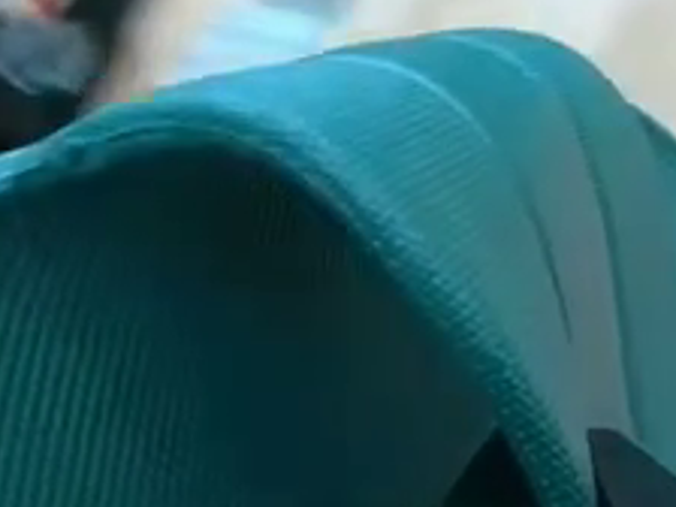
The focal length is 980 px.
Could you tell me how far apart pixel <233, 49> and pixel <179, 31> really are? A rough figure will do.

15cm

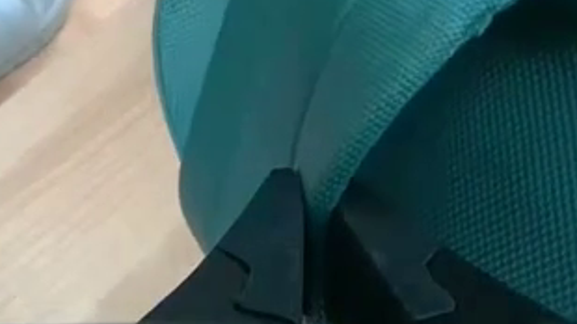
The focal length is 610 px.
Could you tell me how far apart pixel <161, 164> and pixel <376, 36> really are? A rough figure will do.

22cm

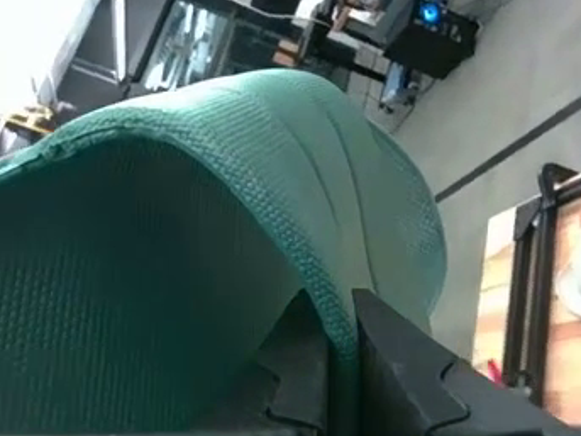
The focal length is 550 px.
Could you tell me how far apart pixel <41, 114> and pixel <163, 380> really are? A rough figure will do.

506cm

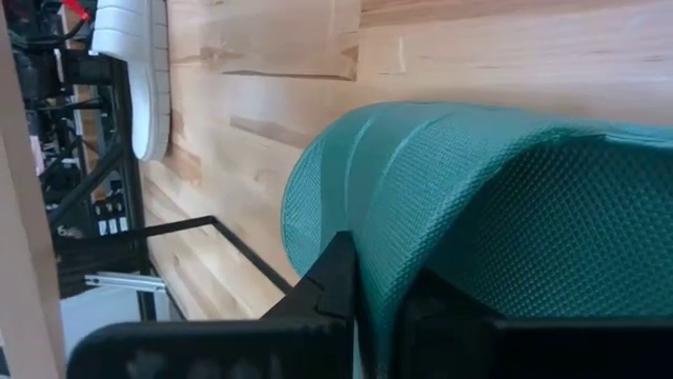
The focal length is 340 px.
Could you tell me how far apart pixel <153, 241> and pixel <55, 171> really are? A rough figure will do.

157cm

